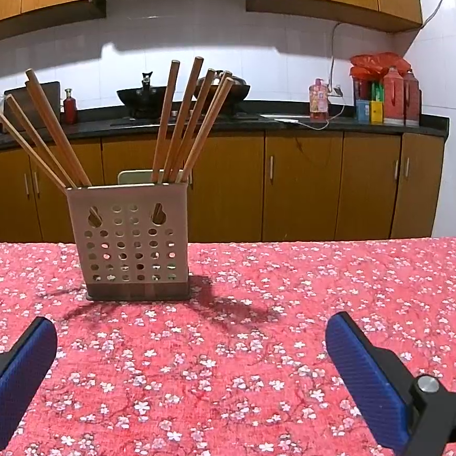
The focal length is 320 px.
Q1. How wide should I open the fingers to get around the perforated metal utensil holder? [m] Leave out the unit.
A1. 0.128

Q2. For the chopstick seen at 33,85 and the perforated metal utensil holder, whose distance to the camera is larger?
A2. perforated metal utensil holder

